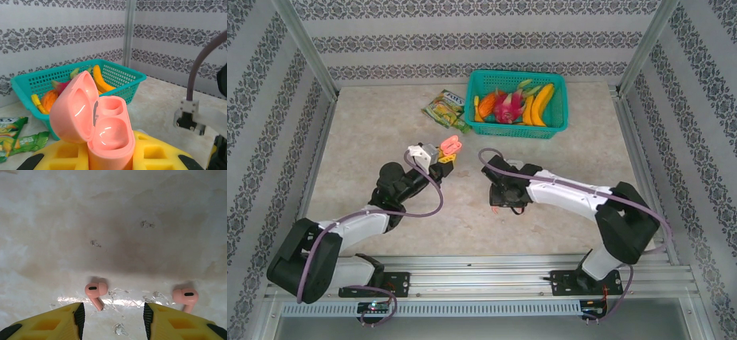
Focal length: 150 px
Any idea how far the charging case at (104, 132) is from the spot at (201, 120)?
approx. 16.7 cm
What's the camera's distance to the spot at (37, 68)?
approx. 52.0 cm
What's the distance from my viewpoint to the charging case at (104, 132)?
approx. 7.2 cm
Give the depth of the spot at (175, 99) relative to the camera.
approx. 55.9 cm
Now find how far the spot at (45, 75) is from the spot at (175, 99).
approx. 47.6 cm
Depth estimate for the spot at (102, 144), please.
approx. 6.5 cm
